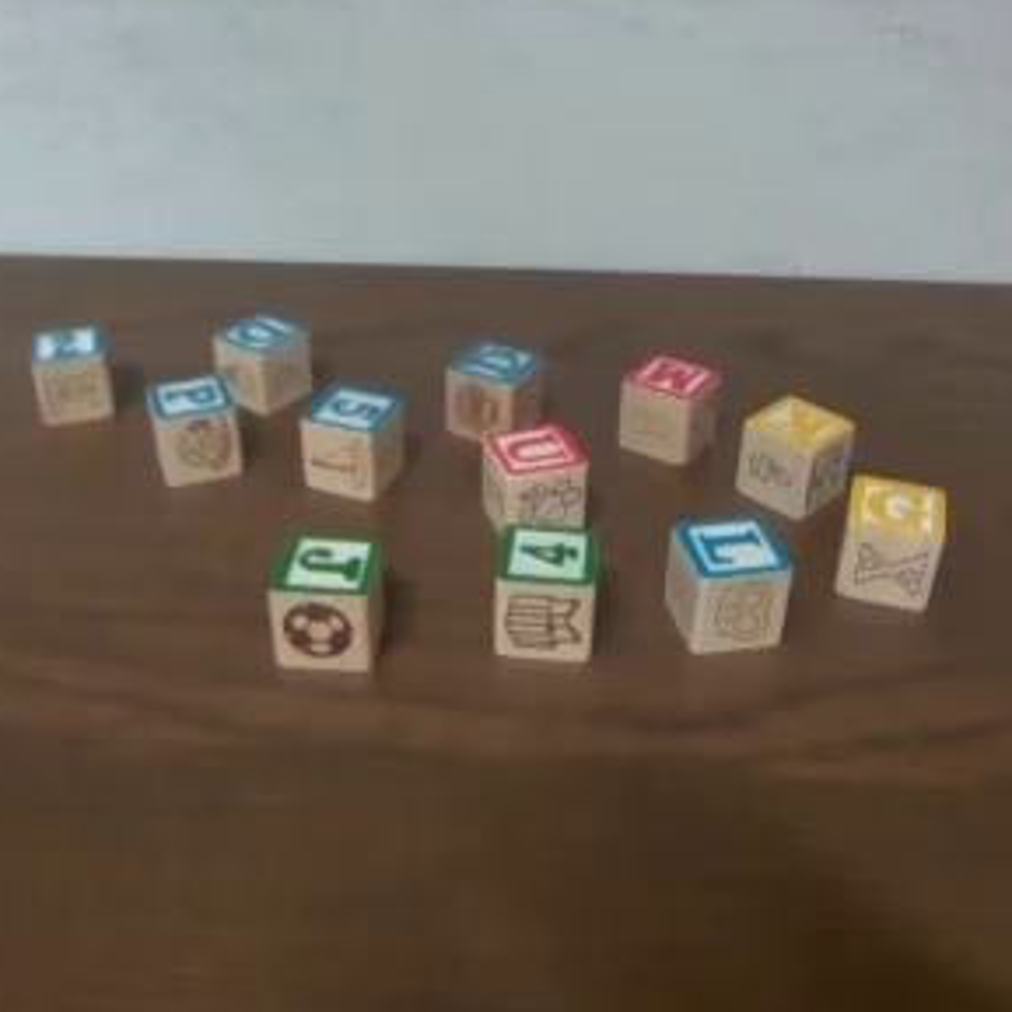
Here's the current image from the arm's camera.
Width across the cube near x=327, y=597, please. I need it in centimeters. 3 cm
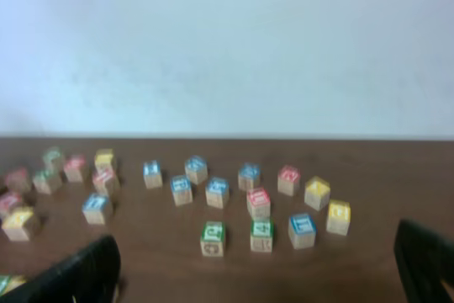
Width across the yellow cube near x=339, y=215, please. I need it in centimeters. 3 cm
